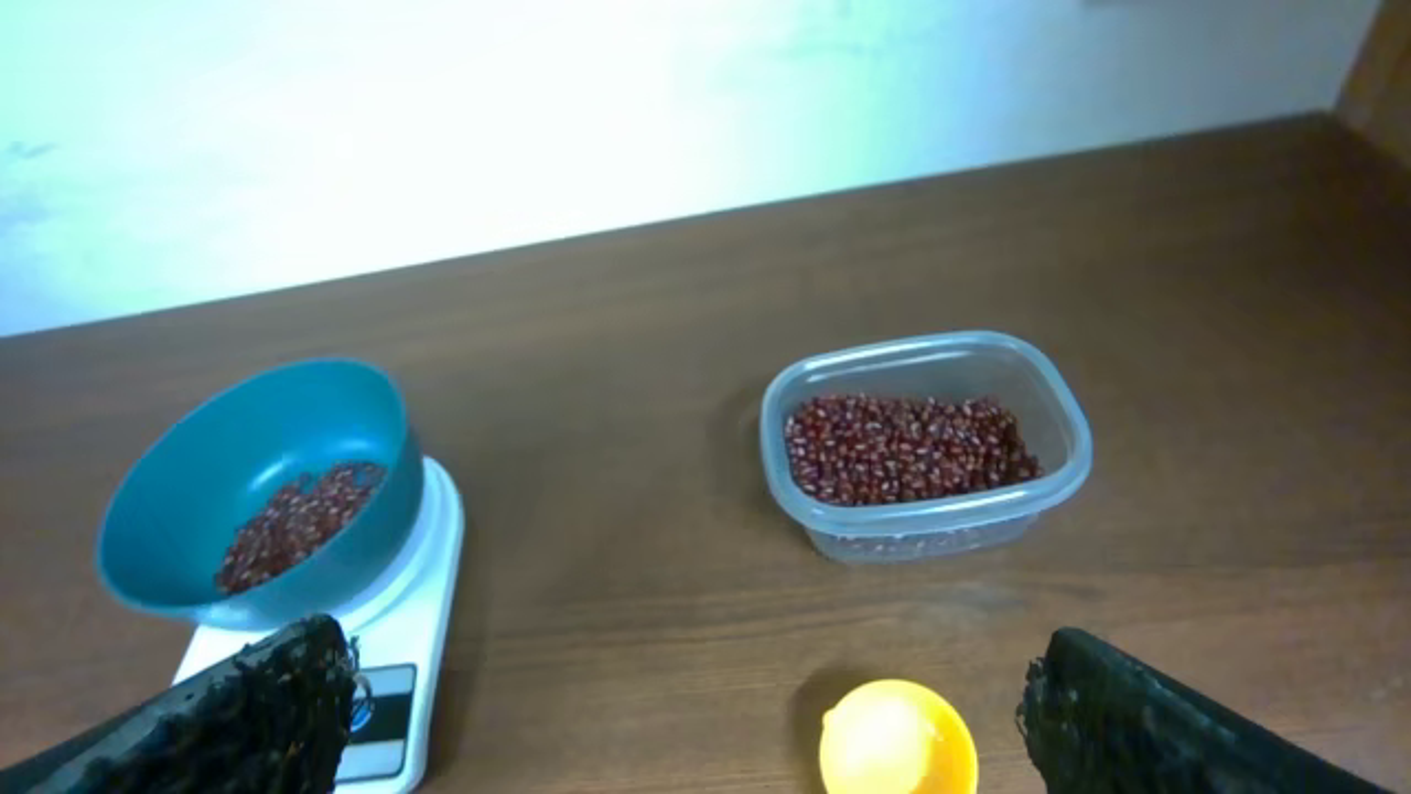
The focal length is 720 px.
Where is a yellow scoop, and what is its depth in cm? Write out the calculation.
Pixel: (898, 748)
Endpoints: (823, 736), (971, 736)
Apparent size = 971 - 823 = 148 px
Real size ≈ 6.3 cm
Depth = focal length × real size / apparent size = 720 × 6.3 / 148 = 30.6 cm
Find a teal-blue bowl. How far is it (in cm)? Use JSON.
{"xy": [316, 415], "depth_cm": 46.1}
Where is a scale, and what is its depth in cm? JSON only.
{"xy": [393, 616], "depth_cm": 40.4}
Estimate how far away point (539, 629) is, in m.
0.410
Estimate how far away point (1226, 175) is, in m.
0.595
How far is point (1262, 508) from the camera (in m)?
0.390
